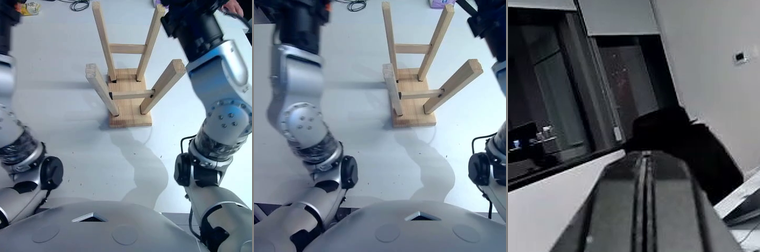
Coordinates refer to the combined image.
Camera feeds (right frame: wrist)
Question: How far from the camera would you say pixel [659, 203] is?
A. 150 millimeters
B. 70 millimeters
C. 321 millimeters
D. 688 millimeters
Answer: B. 70 millimeters

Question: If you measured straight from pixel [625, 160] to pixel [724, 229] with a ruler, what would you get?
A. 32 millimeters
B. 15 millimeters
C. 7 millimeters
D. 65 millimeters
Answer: A. 32 millimeters

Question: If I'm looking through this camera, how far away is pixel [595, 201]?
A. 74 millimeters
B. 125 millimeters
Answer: A. 74 millimeters

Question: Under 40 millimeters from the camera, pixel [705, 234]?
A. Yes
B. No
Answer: B. No

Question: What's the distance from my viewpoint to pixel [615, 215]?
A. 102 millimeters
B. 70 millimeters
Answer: B. 70 millimeters

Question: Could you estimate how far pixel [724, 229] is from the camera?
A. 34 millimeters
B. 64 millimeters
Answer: B. 64 millimeters

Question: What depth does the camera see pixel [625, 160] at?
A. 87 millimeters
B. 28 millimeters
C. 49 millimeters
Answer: A. 87 millimeters

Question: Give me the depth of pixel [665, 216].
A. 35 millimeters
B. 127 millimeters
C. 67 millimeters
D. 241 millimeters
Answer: C. 67 millimeters

